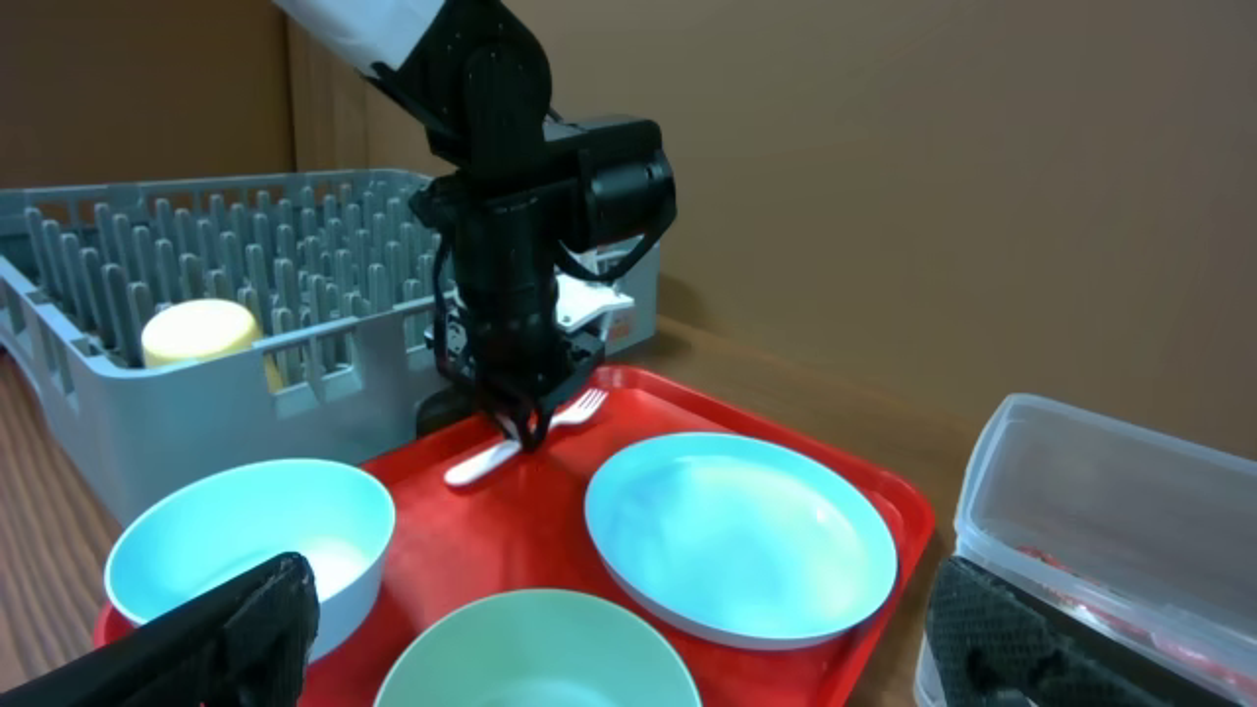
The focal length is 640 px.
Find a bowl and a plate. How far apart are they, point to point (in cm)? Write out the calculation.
Bowl: at (307, 507), depth ≈ 34.5 cm
Plate: at (739, 537), depth ≈ 39.2 cm
Offset in the image plane ≈ 24.5 cm
Depth offset = 39.2 - 34.5 = 4.7 cm
Distance = sqrt(offset in the image plane^2 + depth offset^2) = sqrt(24.5^2 + 4.7^2) = 24.9 cm
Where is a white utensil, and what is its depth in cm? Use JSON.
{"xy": [482, 462], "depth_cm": 43.3}
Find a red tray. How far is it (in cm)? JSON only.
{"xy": [491, 539], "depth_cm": 37.4}
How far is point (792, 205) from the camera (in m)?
0.622
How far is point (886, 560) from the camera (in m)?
0.361
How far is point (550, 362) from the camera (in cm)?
37.9
